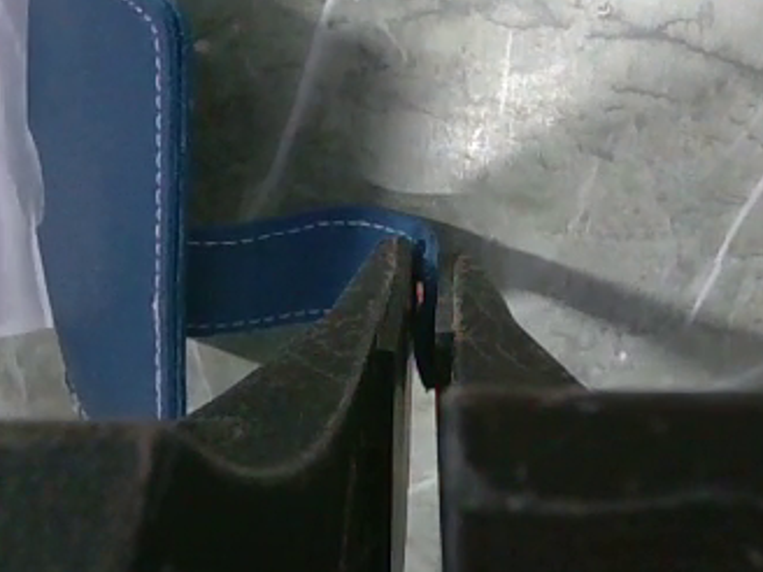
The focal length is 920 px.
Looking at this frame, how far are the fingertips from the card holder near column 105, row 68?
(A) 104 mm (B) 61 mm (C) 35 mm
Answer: (B)
